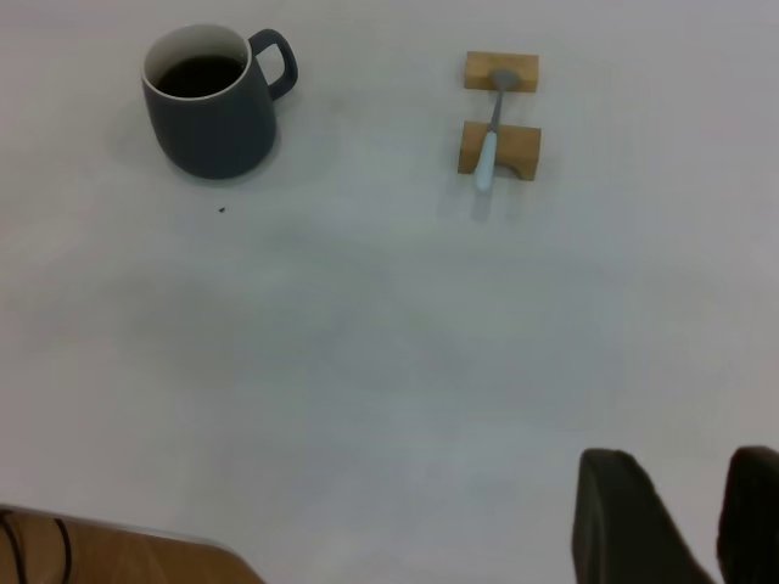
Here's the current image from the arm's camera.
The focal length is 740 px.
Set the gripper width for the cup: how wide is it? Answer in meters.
Maybe 0.100 m.
